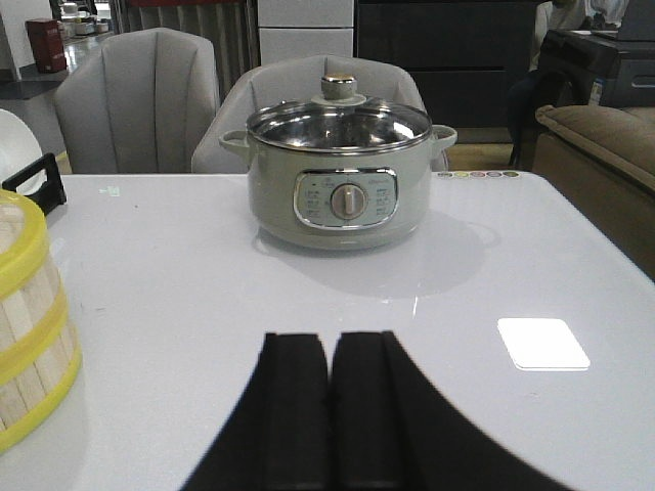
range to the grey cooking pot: 0.556 meters.
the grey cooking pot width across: 0.251 meters.
